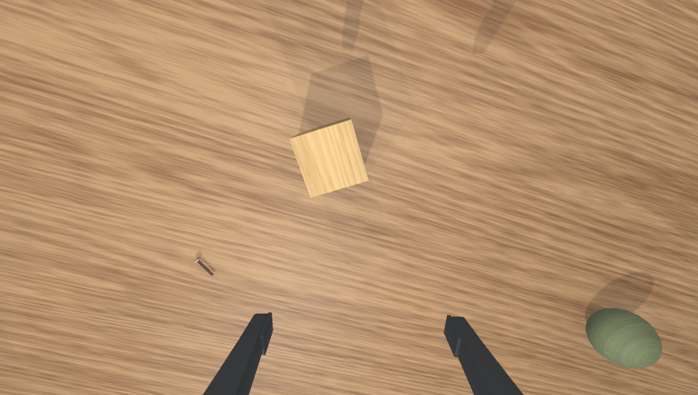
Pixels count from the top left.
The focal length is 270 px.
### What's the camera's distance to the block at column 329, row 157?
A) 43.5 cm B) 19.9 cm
B

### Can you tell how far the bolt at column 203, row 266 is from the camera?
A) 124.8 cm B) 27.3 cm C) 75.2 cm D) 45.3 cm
B

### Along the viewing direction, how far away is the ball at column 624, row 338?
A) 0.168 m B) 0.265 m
B

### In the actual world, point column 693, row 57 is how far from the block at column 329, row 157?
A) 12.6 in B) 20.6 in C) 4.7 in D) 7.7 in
A

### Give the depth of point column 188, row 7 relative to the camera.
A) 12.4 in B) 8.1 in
B

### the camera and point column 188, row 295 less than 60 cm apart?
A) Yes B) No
A

